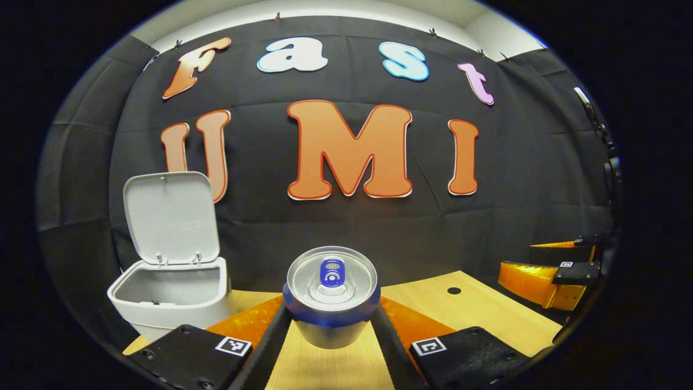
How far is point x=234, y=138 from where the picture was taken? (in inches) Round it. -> 20 inches
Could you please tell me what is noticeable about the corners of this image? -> They are dark from the fisheye lens.
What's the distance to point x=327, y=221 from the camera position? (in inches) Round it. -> 23 inches
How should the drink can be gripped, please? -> Gently around its sides, keeping it upright.
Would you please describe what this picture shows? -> A gripper with orange and black fingers is at a silver and blue can on a wooden table, with an open white bin to the left and colourful letters spelling "Fast UMI" on a black curtain behind.
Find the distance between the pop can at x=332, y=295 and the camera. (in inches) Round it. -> 4 inches
